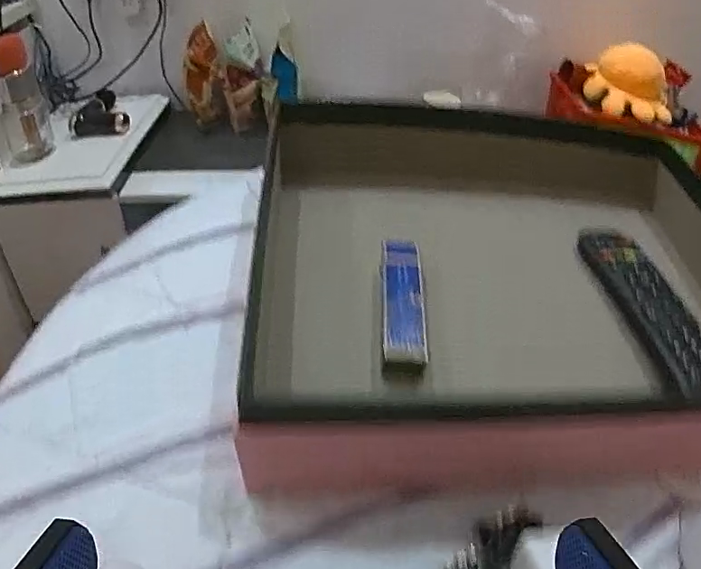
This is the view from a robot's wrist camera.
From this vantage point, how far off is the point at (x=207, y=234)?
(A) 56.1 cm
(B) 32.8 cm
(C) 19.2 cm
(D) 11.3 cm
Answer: (B) 32.8 cm
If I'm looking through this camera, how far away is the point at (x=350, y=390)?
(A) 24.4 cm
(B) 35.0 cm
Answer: (A) 24.4 cm
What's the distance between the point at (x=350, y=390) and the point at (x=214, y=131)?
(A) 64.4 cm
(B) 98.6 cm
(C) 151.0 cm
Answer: (B) 98.6 cm
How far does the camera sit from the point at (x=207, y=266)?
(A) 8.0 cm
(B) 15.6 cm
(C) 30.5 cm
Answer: (C) 30.5 cm
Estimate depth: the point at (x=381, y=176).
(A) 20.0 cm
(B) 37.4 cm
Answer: (B) 37.4 cm
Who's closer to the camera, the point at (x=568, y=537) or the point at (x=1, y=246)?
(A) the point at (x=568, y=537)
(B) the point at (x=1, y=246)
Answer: (A) the point at (x=568, y=537)
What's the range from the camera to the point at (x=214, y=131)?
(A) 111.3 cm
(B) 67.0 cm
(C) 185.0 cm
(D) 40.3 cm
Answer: (A) 111.3 cm
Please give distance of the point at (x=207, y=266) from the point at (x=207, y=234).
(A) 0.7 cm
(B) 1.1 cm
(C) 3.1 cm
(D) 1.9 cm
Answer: (C) 3.1 cm
